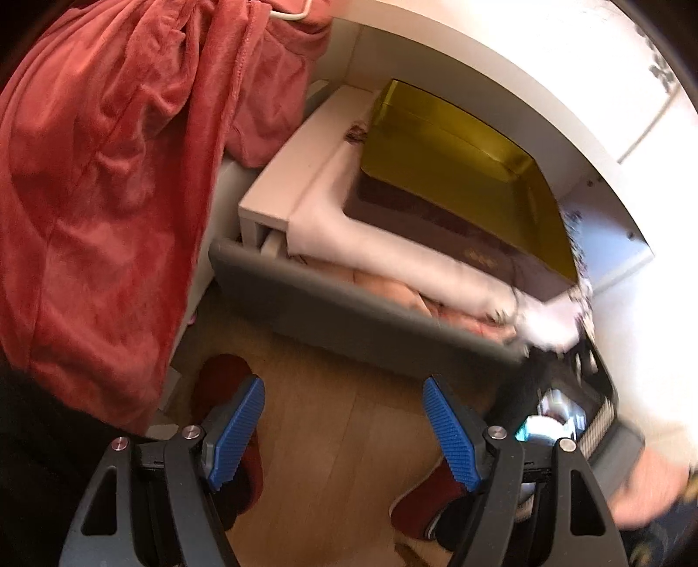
### Compute the depth of the spot at pixel (260, 432) in camera coordinates. Reply in plain English.
Close to 0.401 meters.

### Give the 3D distance separating the spot at pixel (260, 432) and the spot at pixel (194, 159). Reply in plain English.
I'd say 0.413 meters.

### Verify: the spot at pixel (484, 245) has smaller depth from the camera than the spot at pixel (411, 150). (yes/no)
Yes.

### Tell me the distance between the camera and the spot at pixel (217, 327). Reply in plain English.
The camera is 0.452 meters from the spot at pixel (217, 327).

### What is the depth value of the spot at pixel (278, 522)? Reply in plain English.
Approximately 0.341 meters.

### Report the depth value at the spot at pixel (194, 159). Reply in plain English.
It's roughly 0.155 meters from the lens.

### How much distance separates the camera from the spot at pixel (186, 233)? Reply in plain English.
That's 0.192 meters.

